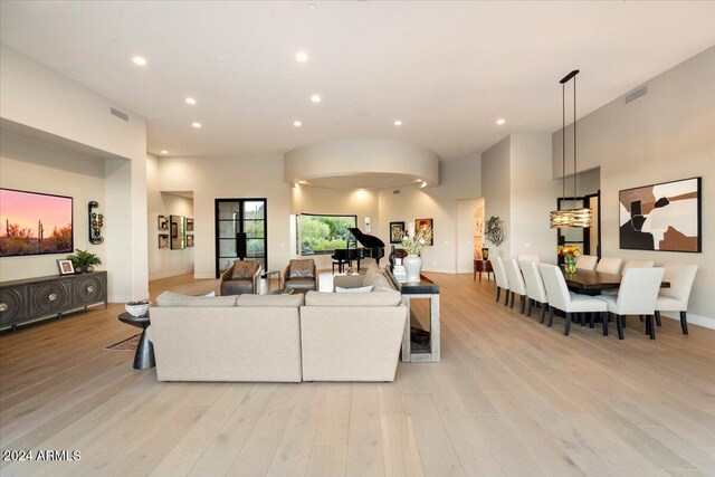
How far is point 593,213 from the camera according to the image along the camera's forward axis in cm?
857

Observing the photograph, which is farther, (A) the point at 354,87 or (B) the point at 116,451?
(A) the point at 354,87

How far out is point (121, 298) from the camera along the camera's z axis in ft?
22.5

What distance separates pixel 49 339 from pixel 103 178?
3589 millimetres

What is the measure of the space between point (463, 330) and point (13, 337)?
6.40m

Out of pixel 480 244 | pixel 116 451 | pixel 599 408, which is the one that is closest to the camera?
pixel 116 451

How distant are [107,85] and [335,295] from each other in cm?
554

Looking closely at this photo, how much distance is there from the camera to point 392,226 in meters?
13.2

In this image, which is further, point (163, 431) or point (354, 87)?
point (354, 87)

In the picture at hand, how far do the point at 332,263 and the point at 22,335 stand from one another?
8.68 m

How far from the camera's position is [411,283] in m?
3.91

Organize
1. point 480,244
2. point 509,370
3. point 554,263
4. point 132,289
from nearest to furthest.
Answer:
point 509,370, point 132,289, point 554,263, point 480,244

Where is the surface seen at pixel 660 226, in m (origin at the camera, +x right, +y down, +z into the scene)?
(5.05, -0.20, 5.49)

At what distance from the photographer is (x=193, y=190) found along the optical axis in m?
10.4

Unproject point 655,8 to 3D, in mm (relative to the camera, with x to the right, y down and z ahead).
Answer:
(3334, -2577, 3697)

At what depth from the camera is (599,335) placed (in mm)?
4547

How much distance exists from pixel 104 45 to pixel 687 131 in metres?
8.46

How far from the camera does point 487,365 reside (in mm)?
3566

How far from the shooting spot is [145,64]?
484 cm

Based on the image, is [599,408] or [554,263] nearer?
[599,408]

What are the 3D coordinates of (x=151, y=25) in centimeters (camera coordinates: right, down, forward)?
(-245, -253, 392)

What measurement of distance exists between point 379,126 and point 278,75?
3.05 m

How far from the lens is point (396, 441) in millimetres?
2244
